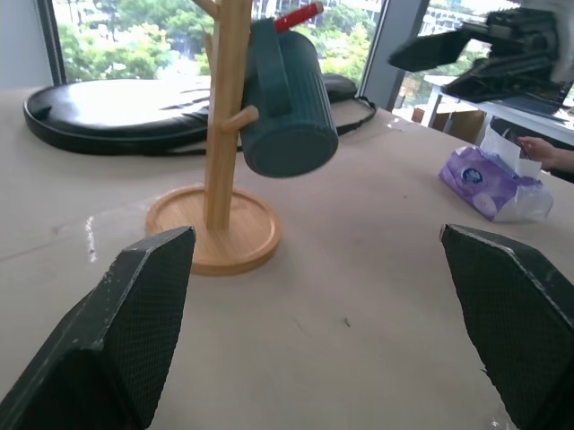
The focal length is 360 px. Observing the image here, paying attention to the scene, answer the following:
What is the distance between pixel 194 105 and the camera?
1.634ft

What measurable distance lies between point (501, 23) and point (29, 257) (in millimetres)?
399

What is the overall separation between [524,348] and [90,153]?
444 mm

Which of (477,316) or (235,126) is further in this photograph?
(235,126)

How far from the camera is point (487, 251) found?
0.08 meters

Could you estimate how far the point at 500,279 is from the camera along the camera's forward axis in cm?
7.5

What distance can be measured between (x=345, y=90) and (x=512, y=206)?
0.40 meters

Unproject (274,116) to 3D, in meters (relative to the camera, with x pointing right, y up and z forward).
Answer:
(-0.007, 0.062, 0.218)

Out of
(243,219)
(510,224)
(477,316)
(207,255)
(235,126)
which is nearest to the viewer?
(477,316)

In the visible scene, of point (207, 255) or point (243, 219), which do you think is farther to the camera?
point (243, 219)

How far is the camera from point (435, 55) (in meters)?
0.31

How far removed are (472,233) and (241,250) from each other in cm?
22.1

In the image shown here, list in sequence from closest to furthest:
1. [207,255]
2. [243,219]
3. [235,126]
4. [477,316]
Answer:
[477,316]
[235,126]
[207,255]
[243,219]

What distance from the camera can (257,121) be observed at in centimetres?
22.3

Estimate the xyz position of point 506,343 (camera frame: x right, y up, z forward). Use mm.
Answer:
(46, -27, 73)

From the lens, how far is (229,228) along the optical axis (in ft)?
1.02

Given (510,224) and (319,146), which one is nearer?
(319,146)

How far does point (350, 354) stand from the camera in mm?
235

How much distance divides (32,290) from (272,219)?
192 mm

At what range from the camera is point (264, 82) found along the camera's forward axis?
0.21 meters

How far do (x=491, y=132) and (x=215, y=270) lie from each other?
1.301 feet

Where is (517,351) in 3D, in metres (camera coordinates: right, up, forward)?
(0.046, -0.027, 0.069)

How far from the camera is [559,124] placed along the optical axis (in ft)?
3.50
